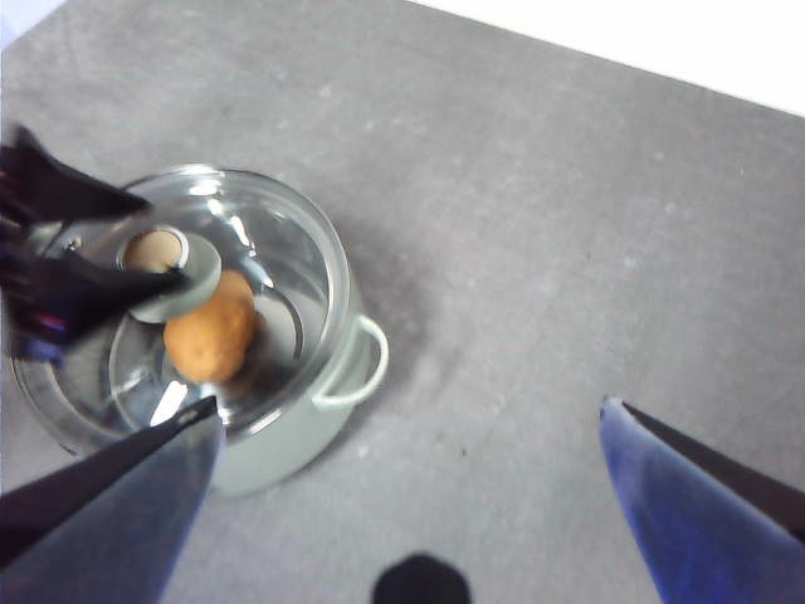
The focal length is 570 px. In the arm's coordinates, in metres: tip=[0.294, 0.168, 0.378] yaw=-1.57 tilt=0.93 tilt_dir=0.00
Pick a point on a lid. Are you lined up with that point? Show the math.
Lid: at (283, 246)
Spot straight below the gripper: (406, 579)
Gap right in the picture ≈ -0.108 m
Gap up in the picture ≈ 0.246 m
Picture right, in the arm's axes = (cos(yaw), sin(yaw)) = (cos(-1.57), sin(-1.57)) = (0.001, -1.000)
Picture up, in the arm's axes = (-sin(yaw), cos(yaw)) = (1.000, 0.001)
Move = gap right × picture right + gap up × picture up = -0.108 × (0.001, -1.000) + 0.246 × (1.000, 0.001) = (0.246, 0.108) m
New position = tip + move = (0.294, 0.168) + (0.246, 0.108) = (0.540, 0.276) m
Length of the move = √(0.246² + 0.108²) = 0.269 m
Lined up (within 0.02 m)? 0.269 ≥ 0.02, so no
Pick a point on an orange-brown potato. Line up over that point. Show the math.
Orange-brown potato: at (211, 334)
Spot straight below the gripper: (406, 579)
Gap right in the picture ≈ -0.151 m
Gap up in the picture ≈ 0.158 m
Picture right, in the arm's axes = (cos(yaw), sin(yaw)) = (cos(-1.57), sin(-1.57)) = (0.001, -1.000)
Picture up, in the arm's axes = (-sin(yaw), cos(yaw)) = (1.000, 0.001)
Move = gap right × picture right + gap up × picture up = -0.151 × (0.001, -1.000) + 0.158 × (1.000, 0.001) = (0.158, 0.151) m
New position = tip + move = (0.294, 0.168) + (0.158, 0.151) = (0.452, 0.319) m
Length of the move = √(0.158² + 0.151²) = 0.219 m
Lined up already (within 0.02 m)? 0.219 ≥ 0.02, so no
